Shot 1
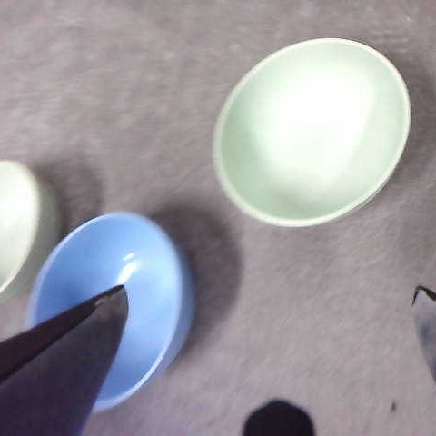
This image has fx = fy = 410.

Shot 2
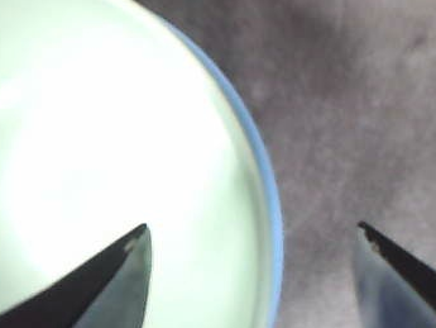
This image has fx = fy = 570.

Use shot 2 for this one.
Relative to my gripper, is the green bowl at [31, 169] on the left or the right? left
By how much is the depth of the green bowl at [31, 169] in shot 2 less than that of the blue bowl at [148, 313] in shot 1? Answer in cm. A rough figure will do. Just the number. 15
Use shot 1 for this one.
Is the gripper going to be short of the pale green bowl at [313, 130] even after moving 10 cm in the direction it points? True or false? True.
